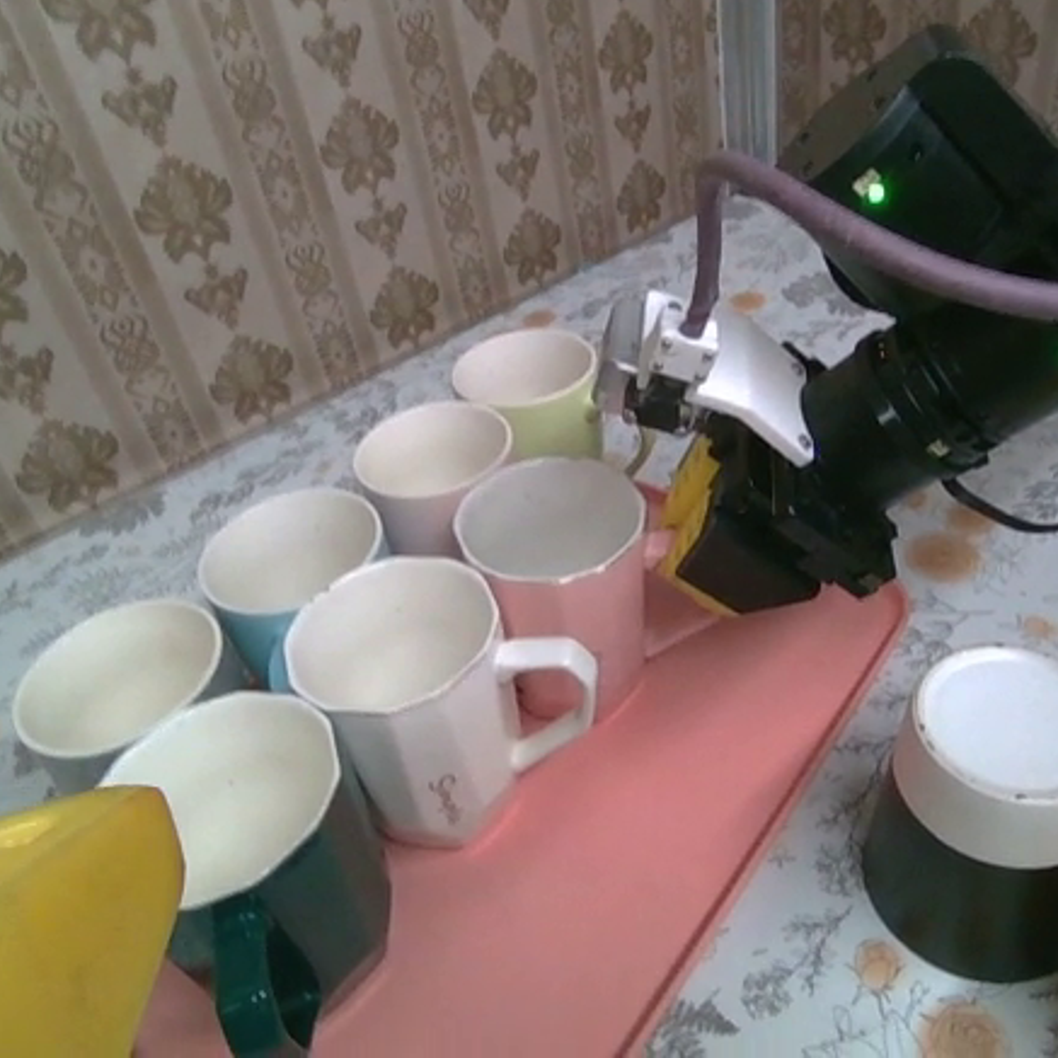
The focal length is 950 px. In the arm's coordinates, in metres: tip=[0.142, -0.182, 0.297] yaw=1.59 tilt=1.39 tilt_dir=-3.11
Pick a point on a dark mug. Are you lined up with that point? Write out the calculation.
Dark mug: at (1001, 805)
Spot straight below the gripper: below the image
Gap right in the image ≈ 0.098 m
Gap up in the image ≈ 0.123 m
Image right, in the arm's axes = (cos(yaw), sin(yaw)) = (cos(1.59), sin(1.59)) = (-0.019, 1.000)
Image up, in the arm's axes = (-sin(yaw), cos(yaw)) = (-1.000, -0.019)
Move = gap right × image right + gap up × image up = 0.098 × (-0.019, 1.000) + 0.123 × (-1.000, -0.019) = (-0.125, 0.096) m
Target = tip + move = (0.142, -0.182) + (-0.125, 0.096) = (0.017, -0.086) m
Length of the move = √((-0.125)² + 0.096²) = 0.158 m
Lined up (within 0.02 m)? 0.158 ≥ 0.02, so no
